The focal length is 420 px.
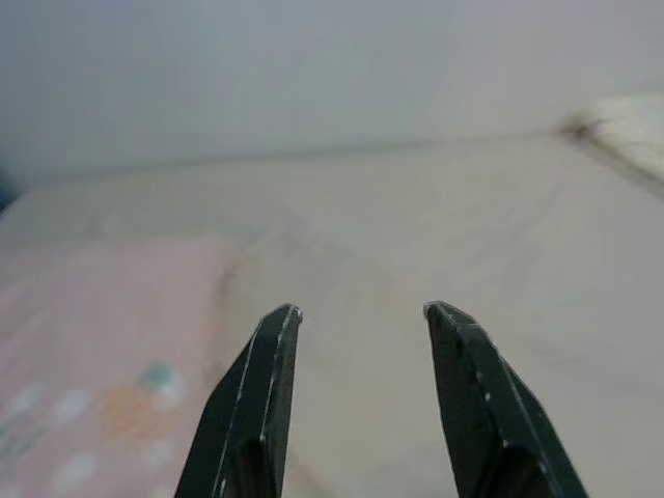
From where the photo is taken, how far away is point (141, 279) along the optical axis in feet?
1.587

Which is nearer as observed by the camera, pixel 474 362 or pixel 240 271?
pixel 474 362

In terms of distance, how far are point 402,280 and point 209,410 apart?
1.872 feet

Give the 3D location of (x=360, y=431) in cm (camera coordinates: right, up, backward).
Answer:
(2.6, -19.3, -45.1)

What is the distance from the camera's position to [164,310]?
461 millimetres

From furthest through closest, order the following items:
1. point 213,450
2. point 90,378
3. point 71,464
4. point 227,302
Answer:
1. point 227,302
2. point 90,378
3. point 71,464
4. point 213,450

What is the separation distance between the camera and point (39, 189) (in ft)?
2.744

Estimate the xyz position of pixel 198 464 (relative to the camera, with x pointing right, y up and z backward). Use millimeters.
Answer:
(-21, -32, -64)

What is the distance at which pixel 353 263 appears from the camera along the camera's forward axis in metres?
0.662

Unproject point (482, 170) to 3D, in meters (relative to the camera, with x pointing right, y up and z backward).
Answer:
(0.303, 0.161, -0.877)

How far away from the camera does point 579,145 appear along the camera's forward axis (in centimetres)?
97.0

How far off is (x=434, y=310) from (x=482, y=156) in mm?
896

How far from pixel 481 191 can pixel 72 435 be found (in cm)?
74.2

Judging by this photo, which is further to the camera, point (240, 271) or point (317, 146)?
point (317, 146)

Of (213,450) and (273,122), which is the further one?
(273,122)

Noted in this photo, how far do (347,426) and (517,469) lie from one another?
0.419 meters

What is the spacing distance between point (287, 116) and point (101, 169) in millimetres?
392

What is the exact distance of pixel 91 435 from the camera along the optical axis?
32.6 centimetres

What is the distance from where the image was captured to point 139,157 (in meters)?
0.855

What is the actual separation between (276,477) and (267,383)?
0.017 meters

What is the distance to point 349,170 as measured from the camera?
0.867 metres

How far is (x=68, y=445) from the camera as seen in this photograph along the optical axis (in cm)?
31.6

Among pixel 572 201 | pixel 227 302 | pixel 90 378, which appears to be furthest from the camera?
pixel 572 201
